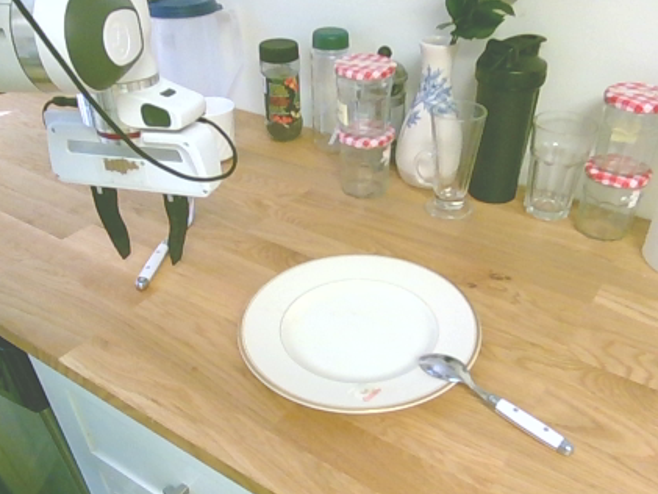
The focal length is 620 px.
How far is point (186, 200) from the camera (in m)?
0.715
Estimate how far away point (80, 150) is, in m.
0.688
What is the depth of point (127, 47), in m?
0.553
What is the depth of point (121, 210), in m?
0.749
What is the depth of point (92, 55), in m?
0.515
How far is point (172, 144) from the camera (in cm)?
65.2
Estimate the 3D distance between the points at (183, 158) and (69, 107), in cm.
14.5
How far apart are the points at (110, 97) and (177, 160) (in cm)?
8.8
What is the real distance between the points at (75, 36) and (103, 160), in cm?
20.0
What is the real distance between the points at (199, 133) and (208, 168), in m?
0.036
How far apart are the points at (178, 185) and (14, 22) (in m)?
0.220
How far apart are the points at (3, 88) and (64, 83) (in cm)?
6.2
